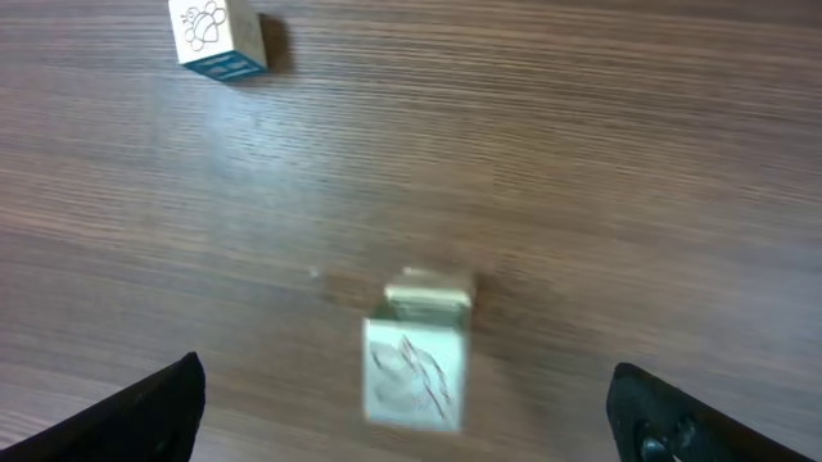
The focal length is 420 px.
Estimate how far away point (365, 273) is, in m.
0.218
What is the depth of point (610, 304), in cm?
19.7
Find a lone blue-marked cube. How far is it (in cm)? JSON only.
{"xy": [220, 37], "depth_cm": 18.9}
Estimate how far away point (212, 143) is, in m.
0.228
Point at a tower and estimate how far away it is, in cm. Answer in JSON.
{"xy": [411, 366], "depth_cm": 12.1}
